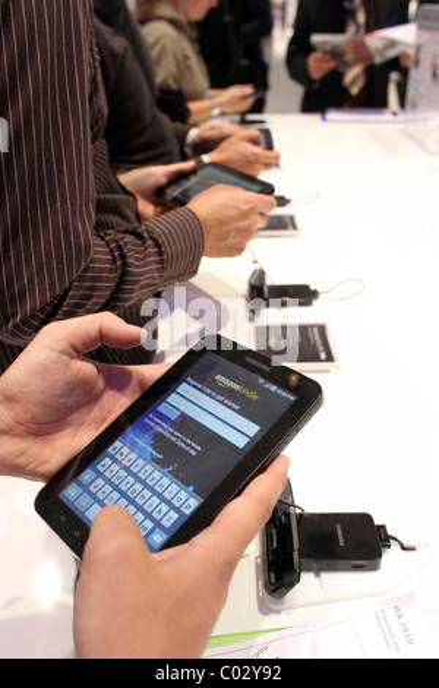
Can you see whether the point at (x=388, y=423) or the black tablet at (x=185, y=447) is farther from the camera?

The point at (x=388, y=423)

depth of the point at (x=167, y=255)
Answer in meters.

About 0.566 meters

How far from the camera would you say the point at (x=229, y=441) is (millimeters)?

About 429 millimeters

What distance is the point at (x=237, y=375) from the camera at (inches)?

About 18.1 inches

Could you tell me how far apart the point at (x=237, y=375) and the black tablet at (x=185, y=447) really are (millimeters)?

About 64 millimeters

